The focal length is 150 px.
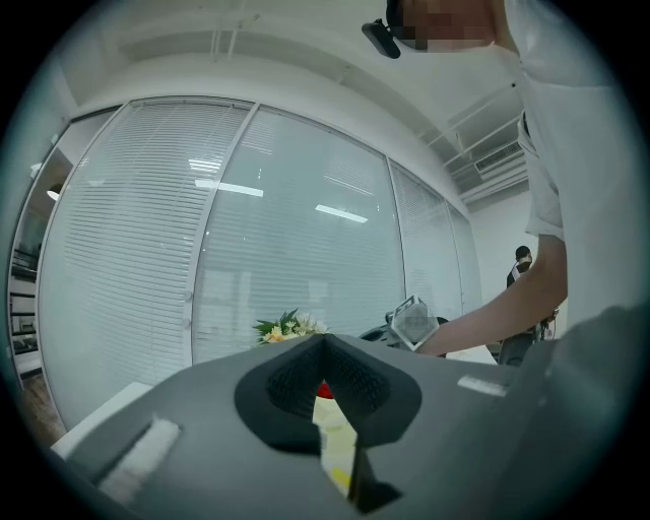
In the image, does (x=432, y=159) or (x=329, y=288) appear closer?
(x=329, y=288)

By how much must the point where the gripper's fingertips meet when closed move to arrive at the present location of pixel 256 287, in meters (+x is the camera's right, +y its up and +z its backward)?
(-0.277, -0.058, -0.445)

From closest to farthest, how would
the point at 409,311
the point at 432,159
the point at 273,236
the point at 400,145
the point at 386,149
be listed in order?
the point at 409,311 < the point at 273,236 < the point at 386,149 < the point at 400,145 < the point at 432,159

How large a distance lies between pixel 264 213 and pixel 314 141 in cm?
64.0

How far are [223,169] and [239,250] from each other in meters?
0.395

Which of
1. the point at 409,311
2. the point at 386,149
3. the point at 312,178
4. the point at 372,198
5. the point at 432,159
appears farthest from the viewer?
the point at 432,159

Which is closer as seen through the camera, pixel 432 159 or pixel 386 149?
pixel 386 149

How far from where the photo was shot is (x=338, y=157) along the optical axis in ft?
2.992

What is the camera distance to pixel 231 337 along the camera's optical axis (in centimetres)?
46.9

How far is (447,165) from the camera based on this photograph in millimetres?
2122

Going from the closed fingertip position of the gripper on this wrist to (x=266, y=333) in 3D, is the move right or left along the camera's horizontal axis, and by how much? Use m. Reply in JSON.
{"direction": "left", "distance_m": 0.186}

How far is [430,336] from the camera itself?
0.746 feet

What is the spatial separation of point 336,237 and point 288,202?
0.945 feet

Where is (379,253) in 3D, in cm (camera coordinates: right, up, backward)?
(31.4, 3.4, -87.9)

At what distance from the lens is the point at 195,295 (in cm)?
44.4

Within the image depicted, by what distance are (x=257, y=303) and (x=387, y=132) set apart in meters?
2.085

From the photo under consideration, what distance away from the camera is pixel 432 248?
3.992 feet

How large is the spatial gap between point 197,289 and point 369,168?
126.4cm

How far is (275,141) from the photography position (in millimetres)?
724

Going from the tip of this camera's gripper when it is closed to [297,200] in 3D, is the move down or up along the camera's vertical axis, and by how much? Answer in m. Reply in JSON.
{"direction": "up", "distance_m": 0.339}

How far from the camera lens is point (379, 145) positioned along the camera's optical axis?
121.2 cm

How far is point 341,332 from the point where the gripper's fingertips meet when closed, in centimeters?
63.8

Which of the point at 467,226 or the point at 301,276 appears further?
the point at 467,226

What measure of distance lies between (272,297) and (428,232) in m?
1.379

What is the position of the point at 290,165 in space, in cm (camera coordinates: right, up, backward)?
(-18.9, 50.6, -73.5)

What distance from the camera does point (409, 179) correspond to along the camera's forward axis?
1.325 metres

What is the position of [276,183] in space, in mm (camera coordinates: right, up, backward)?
(-240, 368, -679)
